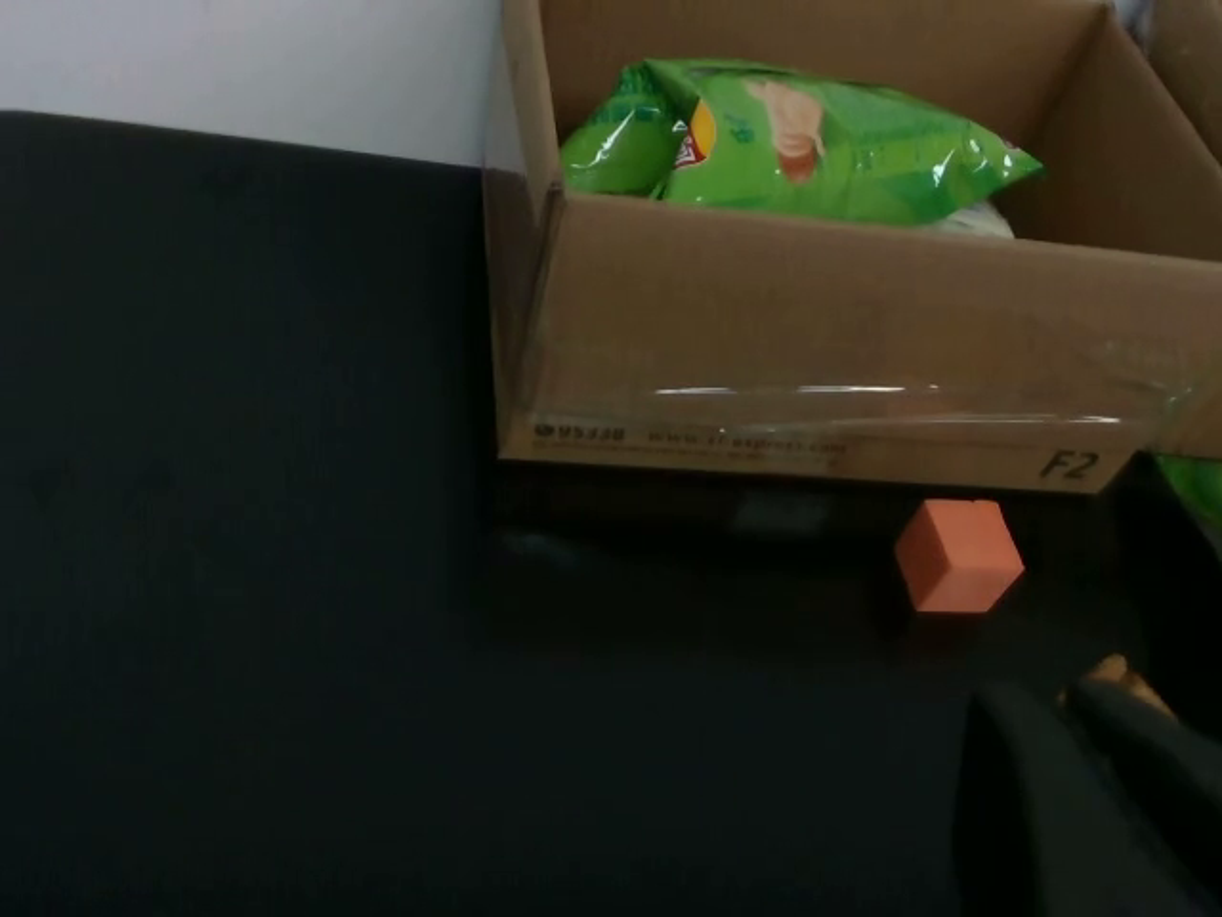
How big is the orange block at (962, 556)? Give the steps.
Physical size: about 5.3 cm
Opposite edges: (896, 556), (1018, 556)
Size in the image = 1018 - 896 = 122 px
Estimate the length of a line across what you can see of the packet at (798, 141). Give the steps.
Physical size: about 20.8 cm
Opposite edges: (590, 119), (1040, 168)
Size in the image = sqrt((1040 - 590)^2 + (168 - 119)^2) = 453 px
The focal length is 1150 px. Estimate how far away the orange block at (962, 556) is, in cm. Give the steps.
Depth = focal length * physical size / size in the image = 1150 * 5.3 / 122 = 50.0 cm
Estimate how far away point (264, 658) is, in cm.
43.4
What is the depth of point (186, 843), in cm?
38.5
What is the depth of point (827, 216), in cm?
47.5
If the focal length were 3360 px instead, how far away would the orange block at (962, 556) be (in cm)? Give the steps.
Depth = focal length * physical size / size in the image = 3360 * 5.3 / 122 = 146.0 cm
